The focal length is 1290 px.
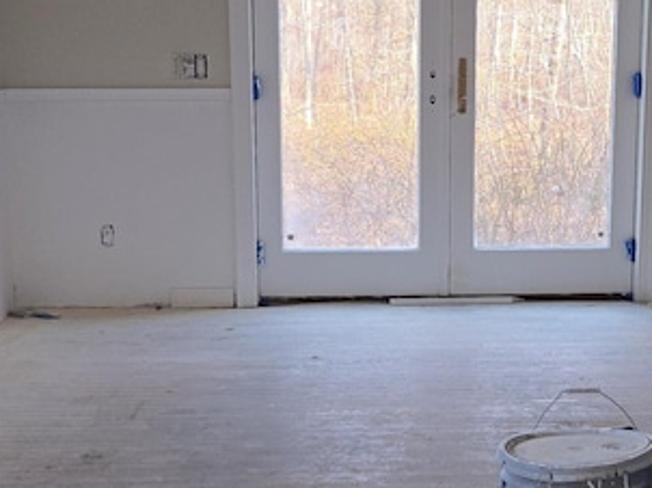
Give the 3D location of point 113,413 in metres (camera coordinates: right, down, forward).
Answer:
(-0.72, 0.58, 4.45)

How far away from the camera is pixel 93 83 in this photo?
588 centimetres

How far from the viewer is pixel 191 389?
15.4 ft

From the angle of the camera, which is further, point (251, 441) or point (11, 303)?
point (11, 303)

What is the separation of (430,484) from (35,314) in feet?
9.01

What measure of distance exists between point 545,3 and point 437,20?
492 mm

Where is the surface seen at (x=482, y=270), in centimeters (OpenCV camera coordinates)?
(73, 13, 603)

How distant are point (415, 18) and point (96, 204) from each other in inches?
66.1

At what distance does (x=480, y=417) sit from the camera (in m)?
4.33

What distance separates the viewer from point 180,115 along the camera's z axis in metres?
5.91

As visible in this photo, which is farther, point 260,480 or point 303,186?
point 303,186

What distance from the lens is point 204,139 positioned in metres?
5.93

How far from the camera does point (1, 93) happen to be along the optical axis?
228 inches

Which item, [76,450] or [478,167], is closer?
[76,450]

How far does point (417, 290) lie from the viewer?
604 centimetres

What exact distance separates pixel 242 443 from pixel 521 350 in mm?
1495

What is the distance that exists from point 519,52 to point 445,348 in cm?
146

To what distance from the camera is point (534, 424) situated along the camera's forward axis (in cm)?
425

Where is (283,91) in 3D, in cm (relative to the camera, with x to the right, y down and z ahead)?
(-19, -69, 588)

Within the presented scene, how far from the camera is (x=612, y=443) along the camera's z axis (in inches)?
100

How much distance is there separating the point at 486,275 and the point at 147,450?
2412 mm
